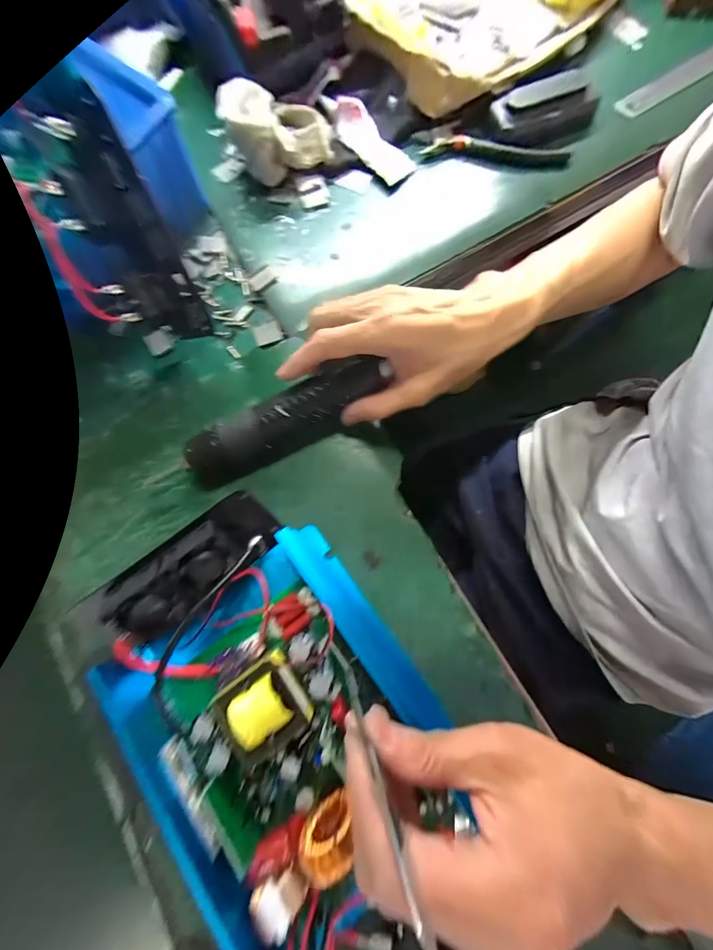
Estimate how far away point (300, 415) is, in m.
0.235
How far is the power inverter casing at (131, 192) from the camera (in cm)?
22.6
